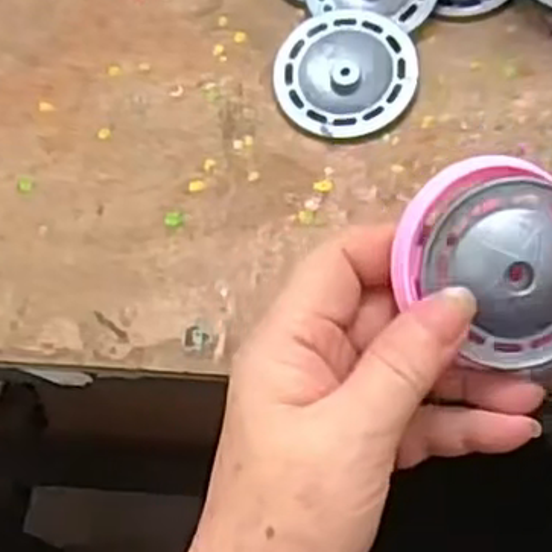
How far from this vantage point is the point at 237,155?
0.392 meters

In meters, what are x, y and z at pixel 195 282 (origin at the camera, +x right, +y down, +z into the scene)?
(-0.029, 0.003, 0.367)

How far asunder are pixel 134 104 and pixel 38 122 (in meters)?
0.040

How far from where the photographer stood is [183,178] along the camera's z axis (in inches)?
15.33

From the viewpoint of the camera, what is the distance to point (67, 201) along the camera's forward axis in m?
0.394

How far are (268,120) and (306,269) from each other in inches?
5.10

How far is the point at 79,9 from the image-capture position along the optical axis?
0.441m

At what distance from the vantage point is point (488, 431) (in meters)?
0.292

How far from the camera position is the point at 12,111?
0.418 meters

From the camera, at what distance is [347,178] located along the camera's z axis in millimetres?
377

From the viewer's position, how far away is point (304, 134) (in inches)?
15.35

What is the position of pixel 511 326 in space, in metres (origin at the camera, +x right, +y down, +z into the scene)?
(0.073, 0.015, 0.282)

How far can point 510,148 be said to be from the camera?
1.222 ft

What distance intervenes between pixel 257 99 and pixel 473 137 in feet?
0.299

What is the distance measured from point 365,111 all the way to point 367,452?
172 millimetres

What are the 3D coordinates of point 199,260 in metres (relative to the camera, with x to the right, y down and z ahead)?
(-0.028, -0.005, 0.370)

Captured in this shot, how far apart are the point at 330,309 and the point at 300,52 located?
156 mm
